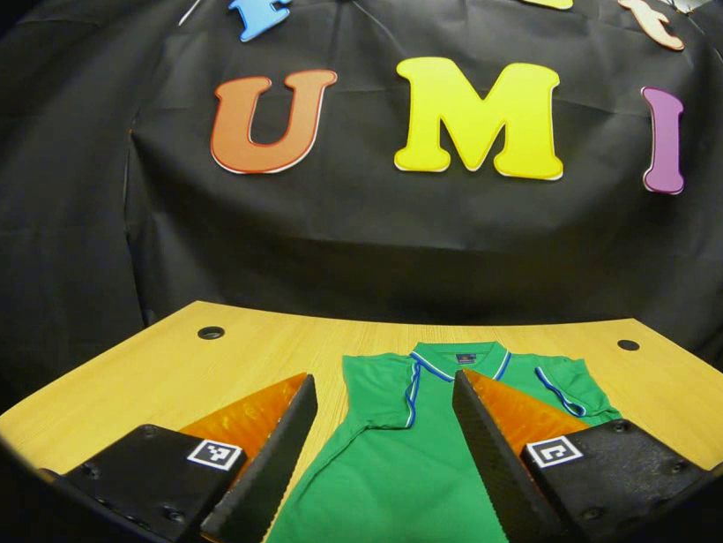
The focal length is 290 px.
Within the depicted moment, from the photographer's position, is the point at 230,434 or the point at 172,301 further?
the point at 172,301

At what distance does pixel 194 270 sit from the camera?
25.08 inches

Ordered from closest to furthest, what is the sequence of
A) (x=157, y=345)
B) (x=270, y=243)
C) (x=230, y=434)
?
(x=230, y=434)
(x=157, y=345)
(x=270, y=243)

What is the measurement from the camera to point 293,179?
55.0cm

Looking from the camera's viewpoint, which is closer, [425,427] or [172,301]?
[425,427]

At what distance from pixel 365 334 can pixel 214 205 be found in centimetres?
47.1

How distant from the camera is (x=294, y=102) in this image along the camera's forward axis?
50.2cm

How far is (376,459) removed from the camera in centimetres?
23.2

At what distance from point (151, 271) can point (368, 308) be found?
0.626m

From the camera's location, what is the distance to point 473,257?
1.800 ft

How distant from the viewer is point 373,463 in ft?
0.742

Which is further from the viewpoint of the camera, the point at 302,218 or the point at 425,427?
the point at 302,218

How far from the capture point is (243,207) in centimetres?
57.2

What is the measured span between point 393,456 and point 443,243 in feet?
1.455

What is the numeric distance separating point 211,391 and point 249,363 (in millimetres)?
91

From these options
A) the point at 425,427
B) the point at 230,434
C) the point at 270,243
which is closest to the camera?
the point at 230,434

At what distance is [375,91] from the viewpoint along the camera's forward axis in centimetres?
47.8

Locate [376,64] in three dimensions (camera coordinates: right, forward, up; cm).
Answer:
(1.7, 44.8, 49.6)

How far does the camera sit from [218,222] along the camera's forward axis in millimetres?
602

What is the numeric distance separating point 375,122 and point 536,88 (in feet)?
1.236

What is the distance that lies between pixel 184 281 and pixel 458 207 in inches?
27.39

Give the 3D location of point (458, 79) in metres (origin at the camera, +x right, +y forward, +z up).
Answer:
(0.188, 0.432, 0.451)

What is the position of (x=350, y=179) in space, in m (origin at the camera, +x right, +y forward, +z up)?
(-0.025, 0.537, 0.207)
